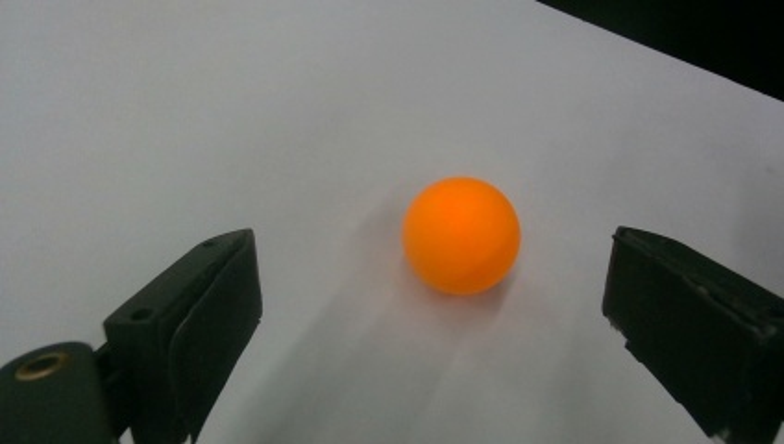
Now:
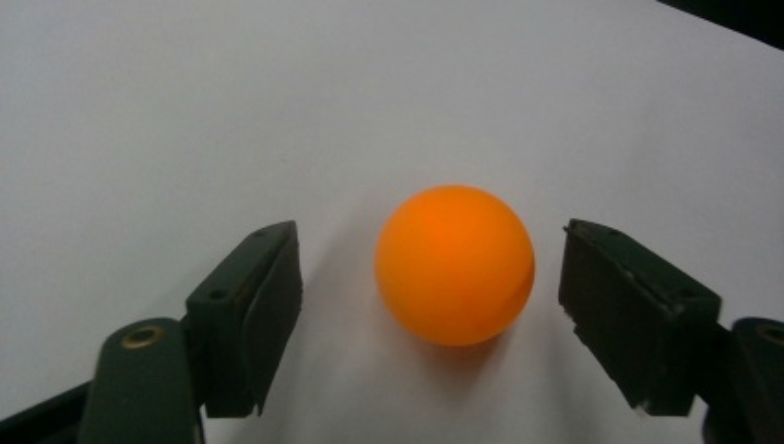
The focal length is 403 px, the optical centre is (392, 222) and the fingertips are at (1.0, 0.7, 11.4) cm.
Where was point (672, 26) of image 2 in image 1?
[653, 65]
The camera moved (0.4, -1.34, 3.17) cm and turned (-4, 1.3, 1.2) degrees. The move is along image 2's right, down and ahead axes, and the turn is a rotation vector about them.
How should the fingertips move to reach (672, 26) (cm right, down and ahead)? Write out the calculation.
Same point in image 1: (653, 65)
Lens distortion: small
Corrected for the turn = (653, 65) rotated by (4, -1.3, -1.2) degrees = (644, 29)
Parallax in x = 644 - 672 = -28 px
Pixels from centre = 644 - 392 = 252 px
Depth = (focal length * move right - pixels from centre * move ahead) / parallax = (403 * 0.4 - 252 * 3.17) / (-28) = (161.2 - 798.84) / (-28) = -637.64 / (-28) = 22.8 cm
Right of the camera: about 16.0 cm
Down from the camera: about -11.2 cm
From the fingertips = (right, down, depth) - fingertips = (16.0, -11.2, 22.8) - (1.0, 0.7, 11.4) = (15.0, -11.9, 11.4) cm
Would the fingertips close on that exact spot? no
